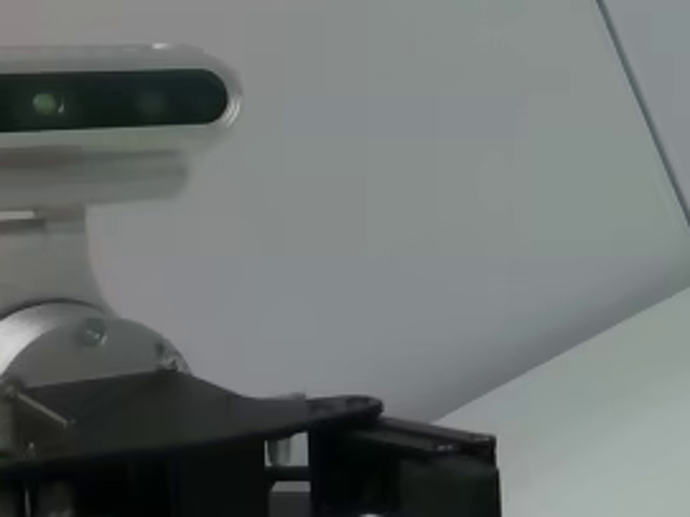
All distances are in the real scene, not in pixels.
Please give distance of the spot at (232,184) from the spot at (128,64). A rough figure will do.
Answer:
402 millimetres.
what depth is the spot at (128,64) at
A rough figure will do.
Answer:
480 millimetres.
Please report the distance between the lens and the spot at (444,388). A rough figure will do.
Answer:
920 millimetres.
